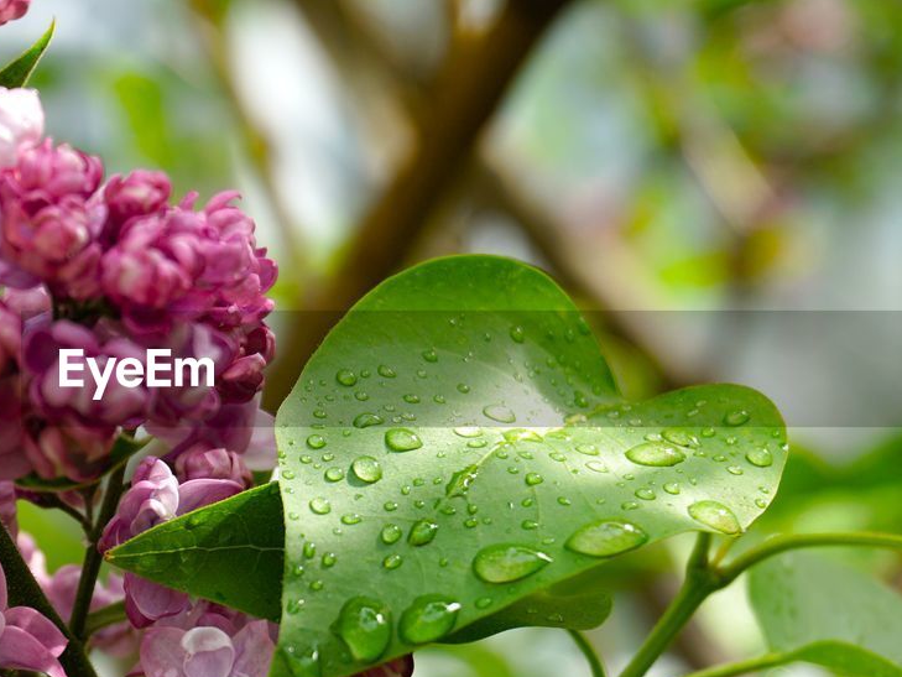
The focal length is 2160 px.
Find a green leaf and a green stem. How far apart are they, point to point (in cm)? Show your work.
Green leaf: at (484, 465), depth ≈ 23.2 cm
Green stem: at (31, 597), depth ≈ 23.9 cm
Offset across the image ≈ 5.2 cm
Depth offset = 23.9 − 23.2 = 0.7 cm
Total distance = √(offset across the image² + depth offset²) = √(5.2² + 0.7²) = 5.2 cm
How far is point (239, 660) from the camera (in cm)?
23.1
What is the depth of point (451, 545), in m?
0.220
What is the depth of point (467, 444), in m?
0.236
